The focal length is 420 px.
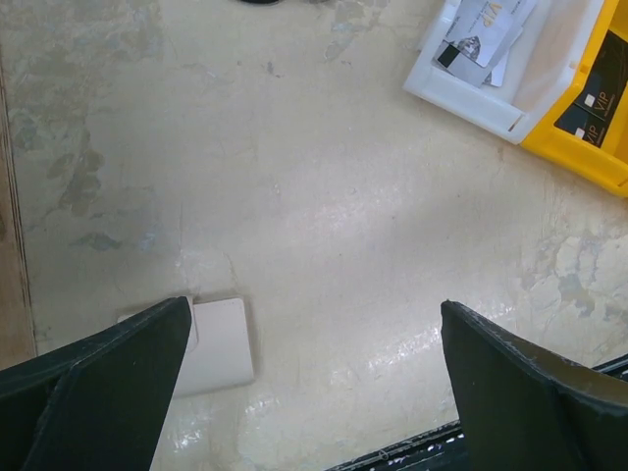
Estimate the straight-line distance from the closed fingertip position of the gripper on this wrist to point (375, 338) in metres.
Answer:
0.258

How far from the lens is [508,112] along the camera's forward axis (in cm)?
36.2

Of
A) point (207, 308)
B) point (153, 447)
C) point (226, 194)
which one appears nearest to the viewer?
point (153, 447)

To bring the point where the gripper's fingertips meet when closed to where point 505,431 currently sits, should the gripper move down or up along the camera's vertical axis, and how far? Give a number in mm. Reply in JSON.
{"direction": "down", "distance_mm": 18}

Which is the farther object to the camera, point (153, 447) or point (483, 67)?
point (483, 67)

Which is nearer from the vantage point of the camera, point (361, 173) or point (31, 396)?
point (31, 396)

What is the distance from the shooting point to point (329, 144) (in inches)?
15.45

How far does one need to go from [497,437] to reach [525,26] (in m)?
0.436

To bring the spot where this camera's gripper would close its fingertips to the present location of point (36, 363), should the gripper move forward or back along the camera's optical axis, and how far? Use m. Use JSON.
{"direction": "back", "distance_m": 0.059}

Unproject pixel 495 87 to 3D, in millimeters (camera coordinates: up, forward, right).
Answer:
(145, 403, 178)

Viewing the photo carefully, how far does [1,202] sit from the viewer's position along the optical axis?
35.8 cm

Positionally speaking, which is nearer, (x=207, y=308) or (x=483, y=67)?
(x=207, y=308)

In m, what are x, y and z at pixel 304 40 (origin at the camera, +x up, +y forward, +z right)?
(0.181, 0.394, -0.008)

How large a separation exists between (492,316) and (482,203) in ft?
0.362

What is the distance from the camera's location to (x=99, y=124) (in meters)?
0.377

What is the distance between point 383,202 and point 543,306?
0.628ft

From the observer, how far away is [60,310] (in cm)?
37.0

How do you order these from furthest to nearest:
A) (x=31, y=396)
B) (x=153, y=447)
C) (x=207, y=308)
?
(x=207, y=308), (x=153, y=447), (x=31, y=396)

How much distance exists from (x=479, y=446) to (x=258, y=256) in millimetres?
295

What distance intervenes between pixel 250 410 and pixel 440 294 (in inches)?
8.05

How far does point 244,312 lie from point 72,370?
280mm

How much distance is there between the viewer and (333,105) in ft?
1.292

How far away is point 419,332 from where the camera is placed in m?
0.393

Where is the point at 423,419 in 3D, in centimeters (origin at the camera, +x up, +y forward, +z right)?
(-17.5, 39.2, 10.4)

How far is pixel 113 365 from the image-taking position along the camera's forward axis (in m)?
0.098

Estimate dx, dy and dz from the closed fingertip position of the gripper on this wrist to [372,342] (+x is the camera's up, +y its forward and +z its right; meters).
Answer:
(-0.074, 0.241, 0.055)

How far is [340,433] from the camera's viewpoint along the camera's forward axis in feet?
1.265
